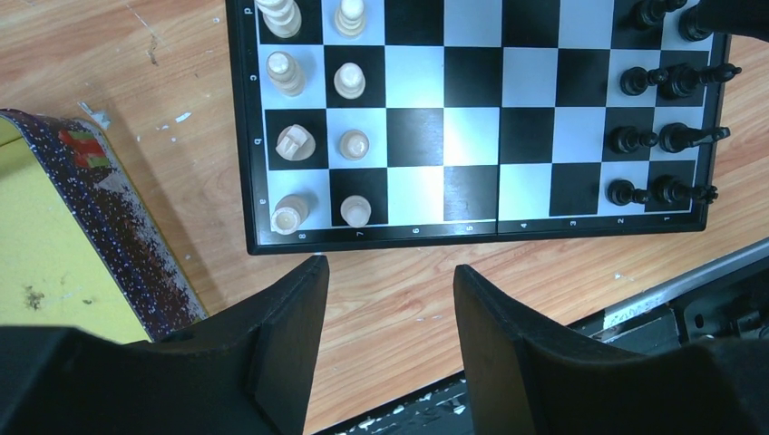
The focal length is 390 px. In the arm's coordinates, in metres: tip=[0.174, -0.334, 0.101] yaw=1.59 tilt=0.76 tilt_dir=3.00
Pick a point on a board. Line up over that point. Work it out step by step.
Board: at (490, 109)
Where the gripper would land: (372, 237)
Error right in the image ≈ 0.064 m
Error up in the image ≈ 0.072 m
Image right, in the arm's axes = (cos(yaw), sin(yaw)) = (cos(1.59), sin(1.59)) = (-0.019, 1.000)
Image up, in the arm's axes = (-sin(yaw), cos(yaw)) = (-1.000, -0.019)
Move = error right × image right + error up × image up = 0.064 × (-0.019, 1.000) + 0.072 × (-1.000, -0.019) = (-0.073, 0.063) m
New position = tip + move = (0.174, -0.334) + (-0.073, 0.063) = (0.101, -0.271) m
Distance to move = √((-0.073)² + 0.063²) = 0.096 m
Lined up before moving (within 0.02 m)? 0.096 ≥ 0.02, so no
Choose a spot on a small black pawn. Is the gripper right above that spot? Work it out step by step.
Small black pawn: at (631, 140)
Where the gripper would land: (372, 237)
Error right in the image ≈ 0.147 m
Error up in the image ≈ 0.057 m
Image right, in the arm's axes = (cos(yaw), sin(yaw)) = (cos(1.59), sin(1.59)) = (-0.019, 1.000)
Image up, in the arm's axes = (-sin(yaw), cos(yaw)) = (-1.000, -0.019)
Move = error right × image right + error up × image up = 0.147 × (-0.019, 1.000) + 0.057 × (-1.000, -0.019) = (-0.060, 0.146) m
New position = tip + move = (0.174, -0.334) + (-0.060, 0.146) = (0.114, -0.188) m
Distance to move = √((-0.060)² + 0.146²) = 0.158 m
Lined up (within 0.02 m)? 0.158 ≥ 0.02, so no
